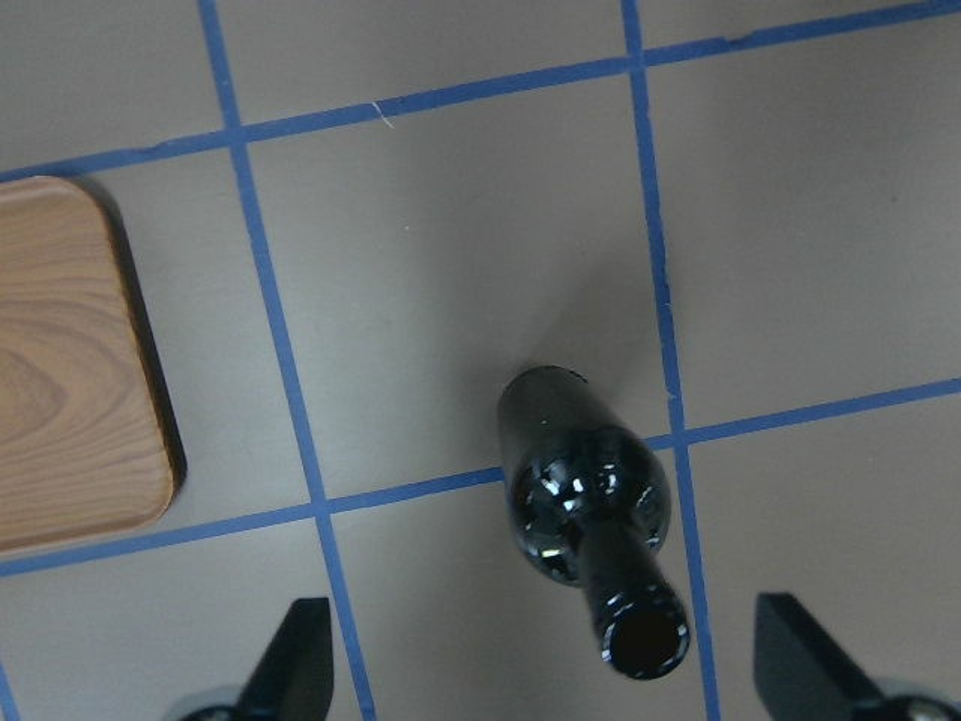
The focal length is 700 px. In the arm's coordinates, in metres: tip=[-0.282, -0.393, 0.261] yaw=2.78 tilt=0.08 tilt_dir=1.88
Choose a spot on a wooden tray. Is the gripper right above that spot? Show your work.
Wooden tray: pixel (92, 457)
Going straight down, the gripper lands at: (483, 373)
Error right in the image ≈ -0.252 m
Error up in the image ≈ -0.048 m
Image right, in the arm's axes = (cos(yaw), sin(yaw)) = (cos(2.78), sin(2.78)) = (-0.935, 0.354)
Image up, in the arm's axes = (-sin(yaw), cos(yaw)) = (-0.354, -0.935)
Move = error right * image right + error up * image up = -0.252 * (-0.935, 0.354) + (-0.048) * (-0.354, -0.935) = (0.253, -0.044) m
Goal = tip + move = (-0.282, -0.393) + (0.253, -0.044) = (-0.029, -0.437) m
Length of the move = sqrt(0.253^2 + (-0.044)^2) = 0.257 m
Lined up (within 0.02 m)? 0.257 >= 0.02, so no
